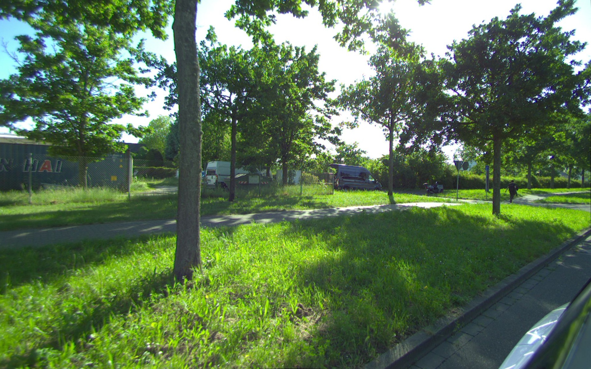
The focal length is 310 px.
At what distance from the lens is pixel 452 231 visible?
7828 millimetres

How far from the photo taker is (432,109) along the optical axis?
44.0 ft

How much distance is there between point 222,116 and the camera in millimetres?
12816

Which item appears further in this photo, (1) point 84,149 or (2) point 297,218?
(1) point 84,149

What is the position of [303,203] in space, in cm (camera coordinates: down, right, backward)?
(91, 50, -1258)

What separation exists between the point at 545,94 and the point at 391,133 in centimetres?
1080

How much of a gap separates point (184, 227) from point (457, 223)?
8.07 m

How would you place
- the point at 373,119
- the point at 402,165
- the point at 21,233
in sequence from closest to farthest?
the point at 21,233 < the point at 373,119 < the point at 402,165

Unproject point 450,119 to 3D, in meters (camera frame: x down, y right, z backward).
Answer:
(-2.44, 6.49, -12.48)

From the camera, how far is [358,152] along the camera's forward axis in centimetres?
4730

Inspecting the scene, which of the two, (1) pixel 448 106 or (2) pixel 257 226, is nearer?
(2) pixel 257 226

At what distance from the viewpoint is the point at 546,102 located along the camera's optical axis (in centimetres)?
973

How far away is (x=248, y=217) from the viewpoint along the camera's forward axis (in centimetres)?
907

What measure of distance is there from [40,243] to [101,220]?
2713 mm

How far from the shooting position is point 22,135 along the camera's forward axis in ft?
42.0

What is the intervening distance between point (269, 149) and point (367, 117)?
24.1ft

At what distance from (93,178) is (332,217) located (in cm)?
1838

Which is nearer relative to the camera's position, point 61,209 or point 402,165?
point 61,209

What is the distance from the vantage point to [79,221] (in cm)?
749

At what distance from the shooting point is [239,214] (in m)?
9.56

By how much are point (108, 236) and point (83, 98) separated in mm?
9640

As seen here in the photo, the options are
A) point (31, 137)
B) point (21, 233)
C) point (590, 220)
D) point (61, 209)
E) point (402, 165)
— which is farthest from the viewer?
point (402, 165)

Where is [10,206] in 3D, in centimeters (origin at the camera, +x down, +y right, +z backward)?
(80, -933, -1013)
